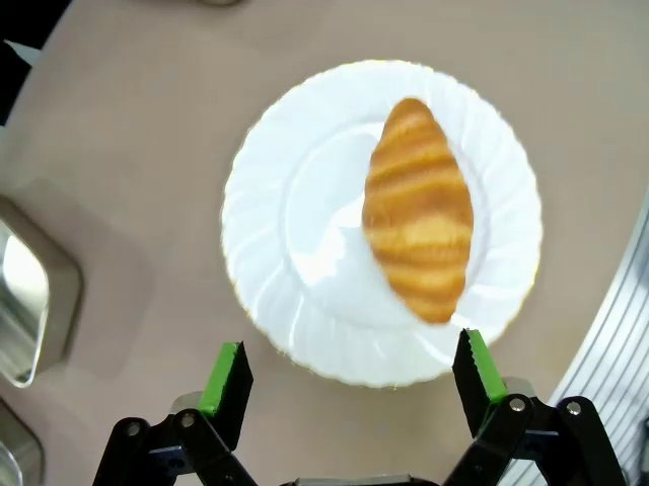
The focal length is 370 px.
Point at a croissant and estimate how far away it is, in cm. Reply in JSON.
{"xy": [418, 213], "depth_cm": 20.6}
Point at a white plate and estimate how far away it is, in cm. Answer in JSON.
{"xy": [311, 288], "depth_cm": 25.0}
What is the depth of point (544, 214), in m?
0.244
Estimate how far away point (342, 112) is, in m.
0.243
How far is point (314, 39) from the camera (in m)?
0.251
